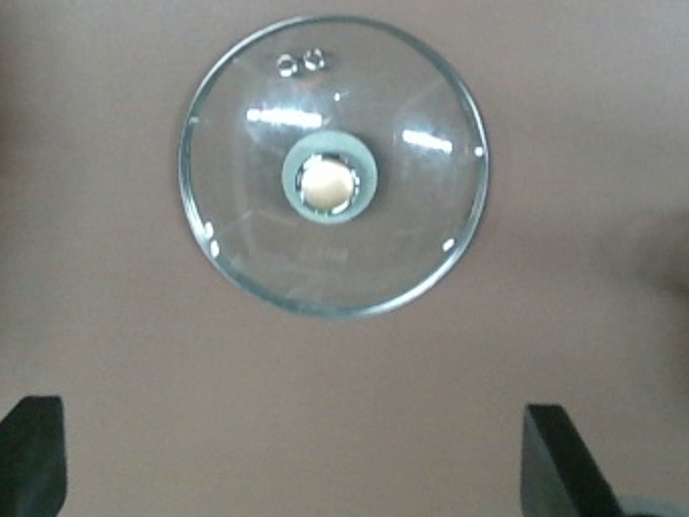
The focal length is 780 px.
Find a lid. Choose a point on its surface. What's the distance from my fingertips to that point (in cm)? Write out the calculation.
Where the fingertips would meet: at (294, 446), depth: about 16.4 cm
Lid: at (334, 151), depth: about 56.5 cm
Ahead = object depth - fingertip depth = 56.5 - 16.4 = 40.1 cm
Right of the fingertips: about 0.4 cm
Down from the fingertips: about -6.2 cm
Distance = sqrt(ahead^2 + right^2 + down^2) = sqrt(40.1^2 + 0.4^2 + (-6.2)^2) = 40.6 cm
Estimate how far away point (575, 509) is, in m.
0.116
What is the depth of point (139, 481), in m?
0.667
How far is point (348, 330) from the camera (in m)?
0.638
